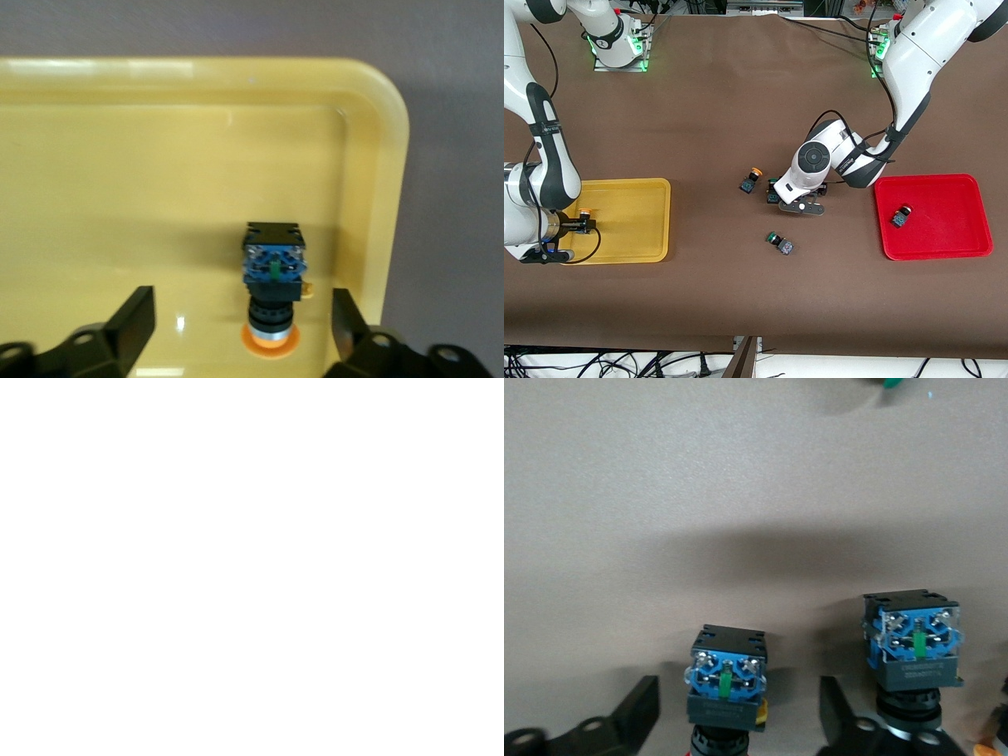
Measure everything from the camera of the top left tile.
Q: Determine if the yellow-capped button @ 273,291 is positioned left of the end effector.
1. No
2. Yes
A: 1. No
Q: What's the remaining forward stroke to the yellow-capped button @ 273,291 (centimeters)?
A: 1.8 centimeters
